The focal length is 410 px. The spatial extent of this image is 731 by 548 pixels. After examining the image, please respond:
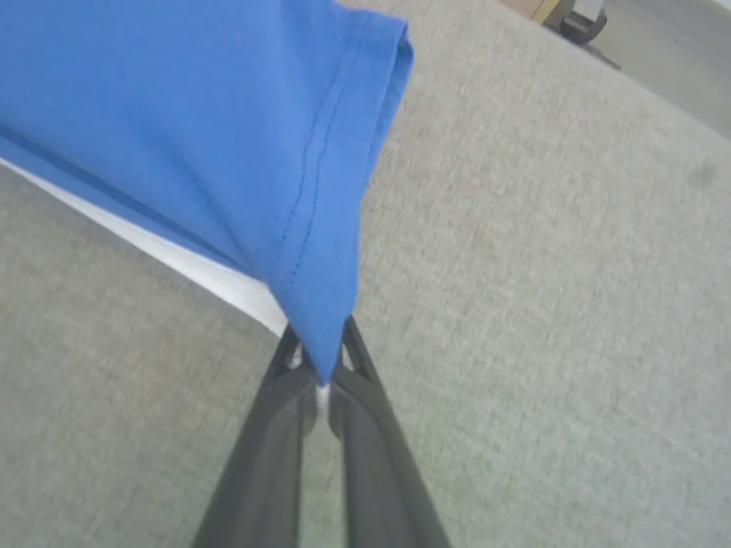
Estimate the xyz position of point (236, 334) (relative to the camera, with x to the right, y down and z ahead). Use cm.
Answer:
(-3.9, 1.9, 12.0)

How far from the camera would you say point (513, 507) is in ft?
0.418

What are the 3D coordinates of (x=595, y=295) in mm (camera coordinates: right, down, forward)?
(81, 8, 156)

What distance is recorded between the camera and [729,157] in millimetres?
200

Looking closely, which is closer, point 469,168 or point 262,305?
point 262,305

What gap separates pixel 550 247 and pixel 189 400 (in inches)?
5.28

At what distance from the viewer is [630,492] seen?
0.138 m

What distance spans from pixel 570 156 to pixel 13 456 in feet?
0.715

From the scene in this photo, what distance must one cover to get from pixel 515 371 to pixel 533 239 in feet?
0.160

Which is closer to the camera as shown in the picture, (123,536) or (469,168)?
(123,536)

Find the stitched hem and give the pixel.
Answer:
(316, 189)

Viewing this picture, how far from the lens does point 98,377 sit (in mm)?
108

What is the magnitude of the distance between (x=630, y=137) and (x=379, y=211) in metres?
0.121

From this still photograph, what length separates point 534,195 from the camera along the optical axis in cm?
16.3

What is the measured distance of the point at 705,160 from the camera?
0.640ft

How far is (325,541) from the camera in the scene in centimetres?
11.1

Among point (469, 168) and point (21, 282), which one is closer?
point (21, 282)

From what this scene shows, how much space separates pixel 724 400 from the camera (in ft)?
0.520
